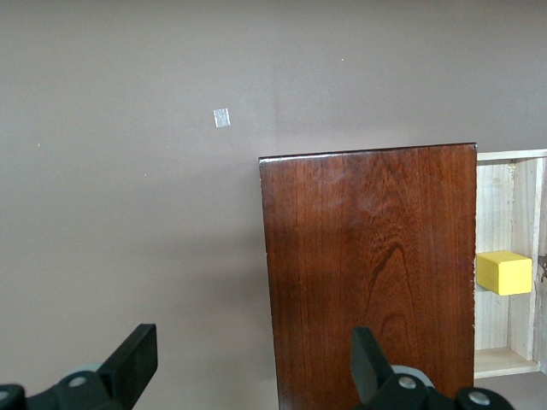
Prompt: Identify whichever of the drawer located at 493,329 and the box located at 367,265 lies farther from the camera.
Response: drawer

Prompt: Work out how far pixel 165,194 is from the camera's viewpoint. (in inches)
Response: 22.9

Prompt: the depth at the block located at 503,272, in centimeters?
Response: 45.3

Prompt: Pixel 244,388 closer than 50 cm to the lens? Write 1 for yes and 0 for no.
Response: 0

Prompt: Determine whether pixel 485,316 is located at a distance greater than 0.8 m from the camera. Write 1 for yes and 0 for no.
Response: 0

